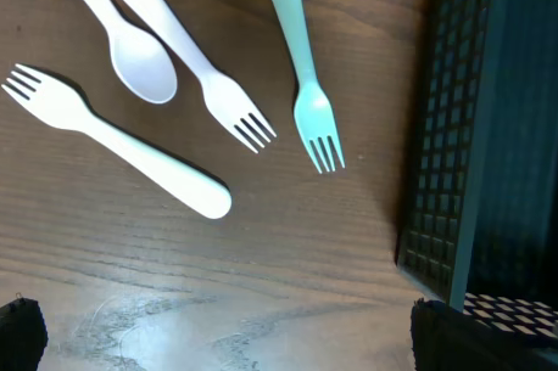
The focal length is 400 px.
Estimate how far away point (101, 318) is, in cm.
25.0
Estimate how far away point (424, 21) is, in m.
0.269
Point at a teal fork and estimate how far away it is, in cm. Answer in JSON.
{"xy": [313, 116], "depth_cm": 25.7}
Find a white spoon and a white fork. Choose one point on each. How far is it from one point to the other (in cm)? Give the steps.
White spoon: pixel (143, 66), depth: about 24.8 cm
White fork: pixel (45, 96), depth: about 24.4 cm
Difference in the image plane: about 6.3 cm
Depth difference = 24.8 - 24.4 = 0.4 cm
Straight-line distance = sqrt(difference in the image plane^2 + depth difference^2) = sqrt(6.3^2 + 0.4^2) = 6.3 cm
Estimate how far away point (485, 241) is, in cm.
26.6
